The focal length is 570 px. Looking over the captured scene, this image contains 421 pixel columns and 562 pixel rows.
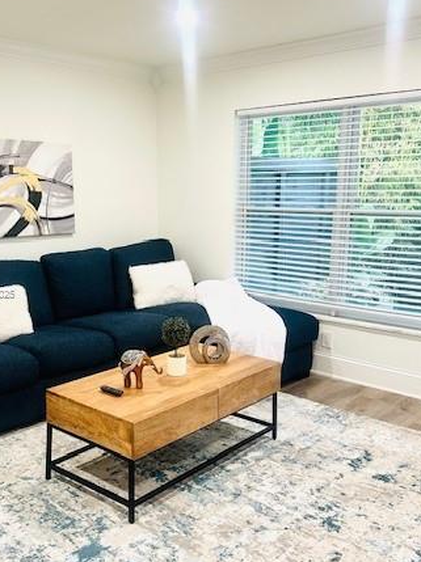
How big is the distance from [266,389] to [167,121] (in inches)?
119

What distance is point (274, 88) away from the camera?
458 cm

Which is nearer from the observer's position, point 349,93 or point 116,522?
point 116,522

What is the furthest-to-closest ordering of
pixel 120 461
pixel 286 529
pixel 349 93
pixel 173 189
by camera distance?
pixel 173 189, pixel 349 93, pixel 120 461, pixel 286 529

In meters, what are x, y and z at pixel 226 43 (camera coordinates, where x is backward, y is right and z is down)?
(-4.35, 0.11, -1.78)

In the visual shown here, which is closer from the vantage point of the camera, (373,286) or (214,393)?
(214,393)

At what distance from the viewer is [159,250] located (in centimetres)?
504

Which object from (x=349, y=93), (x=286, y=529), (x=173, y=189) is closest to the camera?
(x=286, y=529)

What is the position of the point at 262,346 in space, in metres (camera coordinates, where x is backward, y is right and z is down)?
(-4.13, 0.37, 0.47)

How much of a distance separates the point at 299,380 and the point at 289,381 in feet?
0.39

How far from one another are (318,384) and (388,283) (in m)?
0.91

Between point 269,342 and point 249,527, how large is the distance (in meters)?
1.80

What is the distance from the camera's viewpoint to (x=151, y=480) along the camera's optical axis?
2800mm

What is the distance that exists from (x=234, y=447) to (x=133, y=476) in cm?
80

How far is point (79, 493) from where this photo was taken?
2.67 meters

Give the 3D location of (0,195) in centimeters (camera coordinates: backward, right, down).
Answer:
(-418, -156, -63)

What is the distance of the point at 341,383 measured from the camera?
440cm

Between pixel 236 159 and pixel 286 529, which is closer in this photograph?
pixel 286 529

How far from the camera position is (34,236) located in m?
4.45

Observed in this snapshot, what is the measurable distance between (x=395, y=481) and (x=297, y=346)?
1.51 m

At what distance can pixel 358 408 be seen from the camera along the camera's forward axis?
12.8 ft

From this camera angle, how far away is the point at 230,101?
4877mm

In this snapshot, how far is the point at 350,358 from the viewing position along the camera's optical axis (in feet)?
14.5
